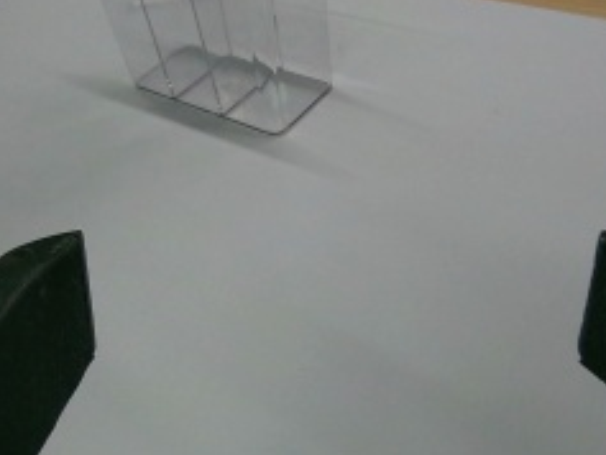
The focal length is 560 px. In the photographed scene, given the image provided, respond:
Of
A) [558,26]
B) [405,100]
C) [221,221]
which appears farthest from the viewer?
[558,26]

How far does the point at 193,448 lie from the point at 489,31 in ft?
1.015

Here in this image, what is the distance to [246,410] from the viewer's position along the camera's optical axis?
0.205m

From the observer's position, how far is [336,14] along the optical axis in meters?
0.403

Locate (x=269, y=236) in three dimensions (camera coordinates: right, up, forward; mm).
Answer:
(-16, -4, 262)

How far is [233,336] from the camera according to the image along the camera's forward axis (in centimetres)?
22.7

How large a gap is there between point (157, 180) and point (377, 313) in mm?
144

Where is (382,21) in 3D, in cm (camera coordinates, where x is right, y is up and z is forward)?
(5.5, 14.4, 38.8)

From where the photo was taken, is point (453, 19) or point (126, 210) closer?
point (126, 210)

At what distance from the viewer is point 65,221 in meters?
0.286

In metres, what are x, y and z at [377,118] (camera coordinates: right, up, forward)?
(0.042, 0.061, 0.314)

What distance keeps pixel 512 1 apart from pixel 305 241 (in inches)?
11.47

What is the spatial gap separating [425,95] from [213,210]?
0.142 m

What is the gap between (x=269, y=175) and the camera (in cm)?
29.2

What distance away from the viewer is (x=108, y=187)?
0.983 ft

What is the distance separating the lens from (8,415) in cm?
6.8

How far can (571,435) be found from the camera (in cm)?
18.7

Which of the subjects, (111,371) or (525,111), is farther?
(525,111)

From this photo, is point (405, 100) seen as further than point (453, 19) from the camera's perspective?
No

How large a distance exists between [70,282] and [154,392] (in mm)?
144

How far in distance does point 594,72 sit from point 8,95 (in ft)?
1.239

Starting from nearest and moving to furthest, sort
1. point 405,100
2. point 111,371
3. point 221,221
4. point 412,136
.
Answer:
point 111,371 < point 221,221 < point 412,136 < point 405,100

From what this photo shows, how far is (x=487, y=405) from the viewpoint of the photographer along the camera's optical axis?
19.7 cm
